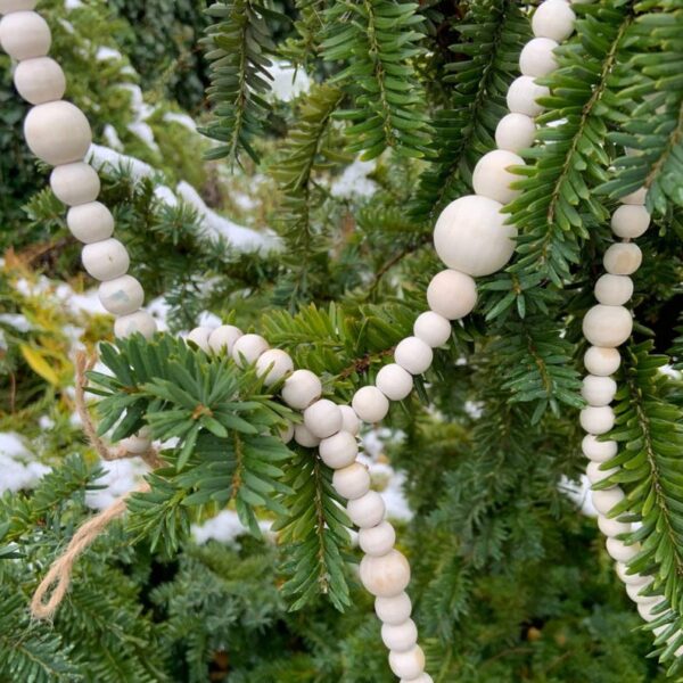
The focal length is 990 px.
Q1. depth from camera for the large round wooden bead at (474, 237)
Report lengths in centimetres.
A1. Approx. 35.7 cm.

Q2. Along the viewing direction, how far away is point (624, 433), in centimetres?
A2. Approx. 38.3 cm.

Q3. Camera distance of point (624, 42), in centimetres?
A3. Approx. 32.4 cm.

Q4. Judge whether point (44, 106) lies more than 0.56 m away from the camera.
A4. Nope.

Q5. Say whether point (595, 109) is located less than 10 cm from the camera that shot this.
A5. Nope.

